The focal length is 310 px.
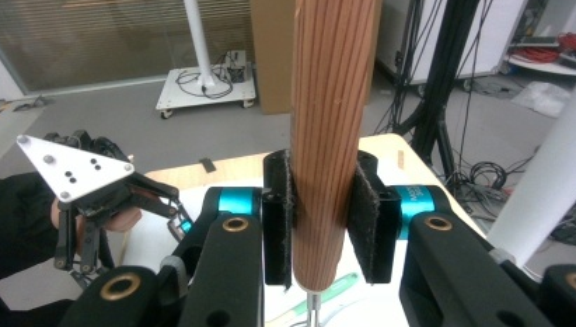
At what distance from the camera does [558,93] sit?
2022 mm

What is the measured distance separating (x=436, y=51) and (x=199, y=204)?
1177 mm

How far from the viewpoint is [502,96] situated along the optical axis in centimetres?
208.8

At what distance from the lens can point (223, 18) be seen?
2245 millimetres

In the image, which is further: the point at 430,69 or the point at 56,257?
the point at 430,69

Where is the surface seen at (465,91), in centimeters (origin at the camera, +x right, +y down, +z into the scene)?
(125.8, -50.5, 215.0)

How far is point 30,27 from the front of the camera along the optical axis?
84.37 inches

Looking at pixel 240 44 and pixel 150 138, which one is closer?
pixel 150 138

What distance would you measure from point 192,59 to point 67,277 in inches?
72.42

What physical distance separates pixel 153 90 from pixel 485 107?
2.398 metres

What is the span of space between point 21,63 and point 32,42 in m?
0.208

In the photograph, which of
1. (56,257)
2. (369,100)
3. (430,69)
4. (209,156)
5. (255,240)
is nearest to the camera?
(255,240)

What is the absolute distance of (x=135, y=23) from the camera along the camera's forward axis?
2.254 m

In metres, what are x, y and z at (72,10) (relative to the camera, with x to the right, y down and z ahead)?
(-1.528, -1.081, 2.129)

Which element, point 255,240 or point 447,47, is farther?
point 447,47

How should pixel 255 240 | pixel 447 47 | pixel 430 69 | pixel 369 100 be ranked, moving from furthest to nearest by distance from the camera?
1. pixel 369 100
2. pixel 430 69
3. pixel 447 47
4. pixel 255 240

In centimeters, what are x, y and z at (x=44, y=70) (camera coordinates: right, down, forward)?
(-189.2, -71.7, 233.2)

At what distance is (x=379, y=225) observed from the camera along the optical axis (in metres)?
0.076

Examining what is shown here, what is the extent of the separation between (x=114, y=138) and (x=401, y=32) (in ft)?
6.422

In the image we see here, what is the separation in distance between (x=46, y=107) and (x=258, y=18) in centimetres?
180.0

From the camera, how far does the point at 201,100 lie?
6.697ft

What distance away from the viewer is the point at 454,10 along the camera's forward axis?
44.18 inches

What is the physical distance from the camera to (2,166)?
68.40 inches
